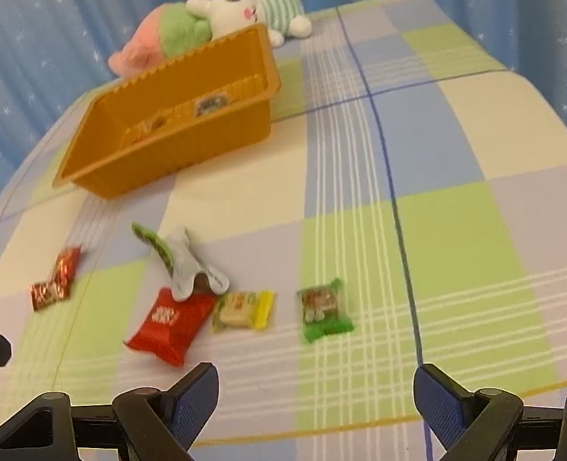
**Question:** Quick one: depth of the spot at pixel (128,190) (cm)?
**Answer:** Roughly 47.2 cm.

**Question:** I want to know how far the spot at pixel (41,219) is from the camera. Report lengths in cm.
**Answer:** Roughly 52.1 cm.

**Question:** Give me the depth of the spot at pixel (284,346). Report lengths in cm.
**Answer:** Roughly 26.3 cm.

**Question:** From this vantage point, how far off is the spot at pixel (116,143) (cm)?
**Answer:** Roughly 56.1 cm.

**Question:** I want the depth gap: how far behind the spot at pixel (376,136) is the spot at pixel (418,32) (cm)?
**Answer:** Roughly 15.2 cm.

